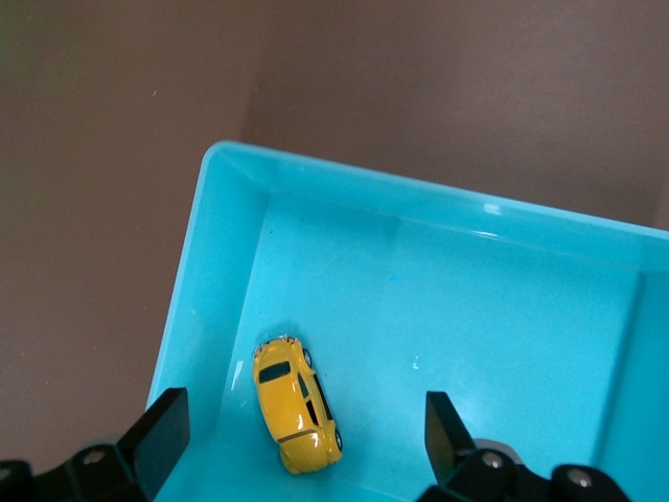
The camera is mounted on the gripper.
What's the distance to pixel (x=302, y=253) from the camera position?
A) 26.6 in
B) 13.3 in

B) 13.3 in

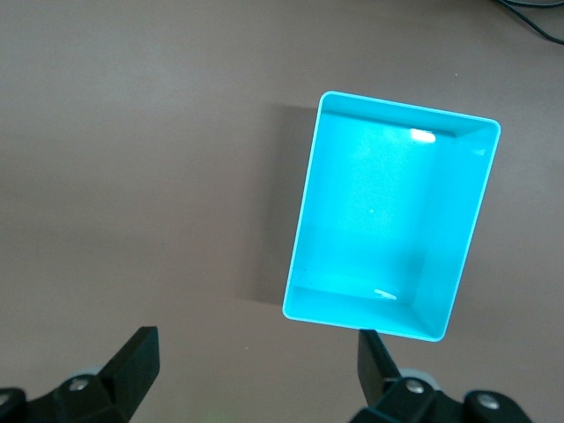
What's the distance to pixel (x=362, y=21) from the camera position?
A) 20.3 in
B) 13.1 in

A) 20.3 in

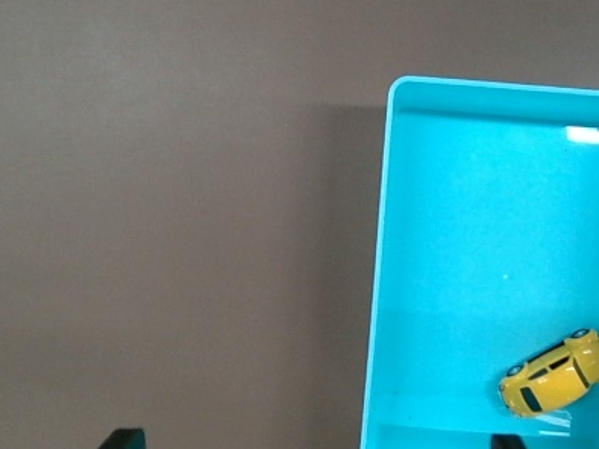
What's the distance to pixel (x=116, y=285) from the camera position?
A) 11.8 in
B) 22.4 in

B) 22.4 in

